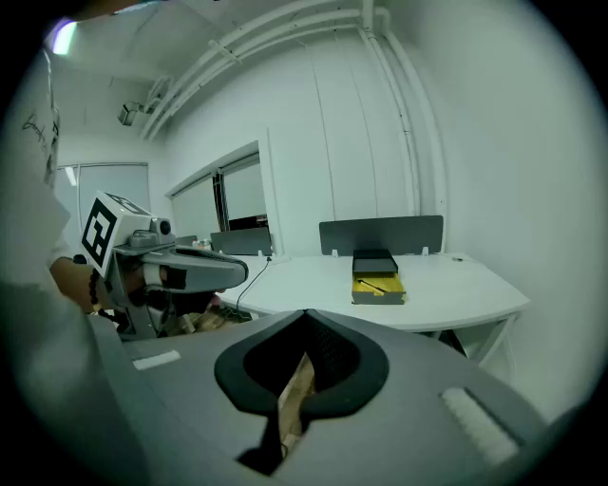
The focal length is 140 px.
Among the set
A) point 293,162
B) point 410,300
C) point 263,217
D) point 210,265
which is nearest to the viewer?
point 210,265

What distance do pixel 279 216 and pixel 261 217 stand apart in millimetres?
361

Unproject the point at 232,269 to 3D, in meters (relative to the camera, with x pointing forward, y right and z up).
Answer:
(0.132, -0.072, -0.028)

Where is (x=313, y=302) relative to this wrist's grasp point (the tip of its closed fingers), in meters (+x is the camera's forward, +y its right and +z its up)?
(0.425, 0.038, -0.185)

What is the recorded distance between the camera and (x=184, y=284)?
11.0cm

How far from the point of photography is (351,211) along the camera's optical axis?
3.239 ft

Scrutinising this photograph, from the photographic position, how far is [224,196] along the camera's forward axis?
5.118 feet

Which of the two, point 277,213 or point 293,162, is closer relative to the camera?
point 293,162

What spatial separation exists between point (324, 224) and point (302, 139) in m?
0.690

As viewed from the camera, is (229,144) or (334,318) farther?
(229,144)

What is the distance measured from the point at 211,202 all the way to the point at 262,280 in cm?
146.2

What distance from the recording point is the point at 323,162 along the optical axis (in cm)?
96.7

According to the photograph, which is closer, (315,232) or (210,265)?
(210,265)

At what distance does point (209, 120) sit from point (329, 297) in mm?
2192

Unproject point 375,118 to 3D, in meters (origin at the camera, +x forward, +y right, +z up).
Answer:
(0.761, 0.492, 0.857)

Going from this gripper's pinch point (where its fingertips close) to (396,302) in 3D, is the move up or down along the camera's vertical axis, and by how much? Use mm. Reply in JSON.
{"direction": "down", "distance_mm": 165}

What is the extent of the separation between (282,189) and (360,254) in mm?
780

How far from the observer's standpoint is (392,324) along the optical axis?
367mm

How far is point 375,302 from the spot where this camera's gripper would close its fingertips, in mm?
470

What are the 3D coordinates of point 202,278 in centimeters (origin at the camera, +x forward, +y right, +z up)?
(11.8, -9.7, -3.6)

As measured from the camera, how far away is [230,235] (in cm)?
130.2

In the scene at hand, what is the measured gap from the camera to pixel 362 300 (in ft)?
1.562

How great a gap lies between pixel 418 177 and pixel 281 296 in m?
1.097

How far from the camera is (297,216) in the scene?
1.126 meters

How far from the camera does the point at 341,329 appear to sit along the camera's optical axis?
7.5 centimetres

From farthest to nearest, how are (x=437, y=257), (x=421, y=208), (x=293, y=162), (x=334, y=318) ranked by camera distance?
1. (x=293, y=162)
2. (x=421, y=208)
3. (x=437, y=257)
4. (x=334, y=318)

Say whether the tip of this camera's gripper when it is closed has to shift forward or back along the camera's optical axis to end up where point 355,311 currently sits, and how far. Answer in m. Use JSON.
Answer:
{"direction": "forward", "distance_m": 0.344}
